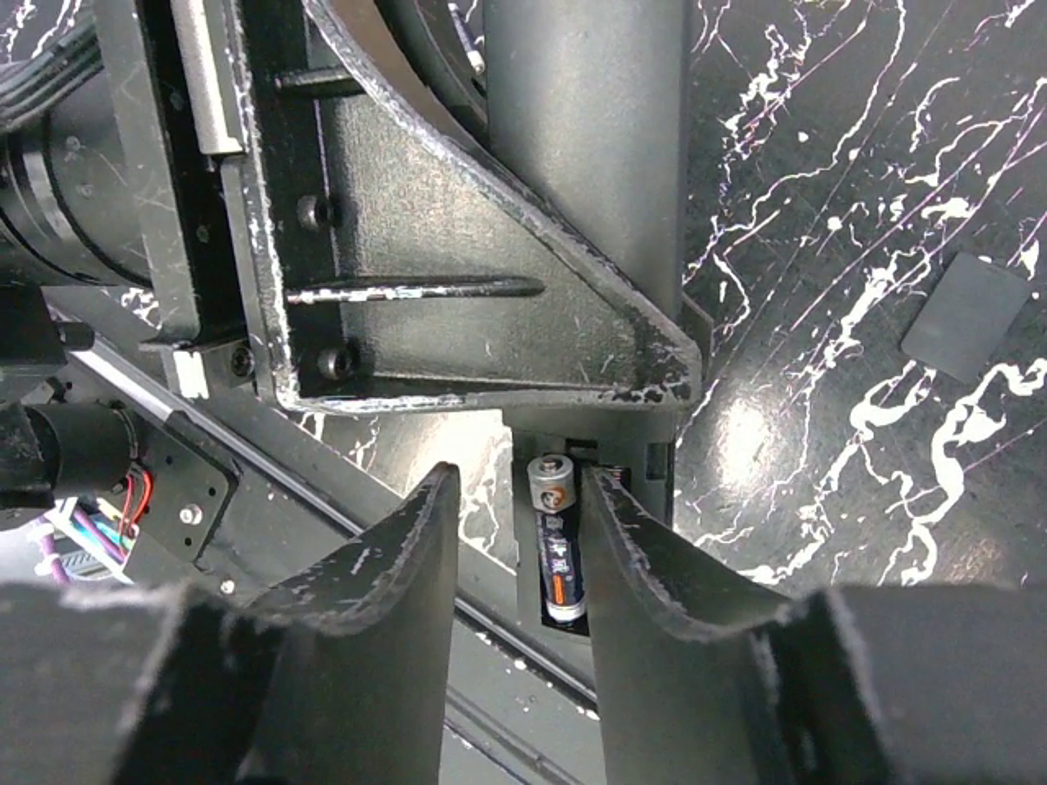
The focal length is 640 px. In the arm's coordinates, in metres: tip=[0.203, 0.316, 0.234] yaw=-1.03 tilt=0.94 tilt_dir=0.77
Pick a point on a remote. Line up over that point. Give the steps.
Remote: pixel (583, 164)
Spot straight below the gripper: (522, 482)
Offset right in the image ~ 0.022 m
Offset up in the image ~ 0.062 m
Image right, in the arm's axes = (cos(yaw), sin(yaw)) = (cos(-1.03), sin(-1.03)) = (0.515, -0.857)
Image up, in the arm's axes = (-sin(yaw), cos(yaw)) = (0.857, 0.515)
Move = offset right * image right + offset up * image up = 0.022 * (0.515, -0.857) + 0.062 * (0.857, 0.515) = (0.064, 0.013) m
New position = tip + move = (0.203, 0.316) + (0.064, 0.013) = (0.267, 0.329) m
Length of the move = sqrt(0.064**2 + 0.013**2) = 0.065 m
Lined up before moving (within 0.02 m)? 0.065 >= 0.02, so no
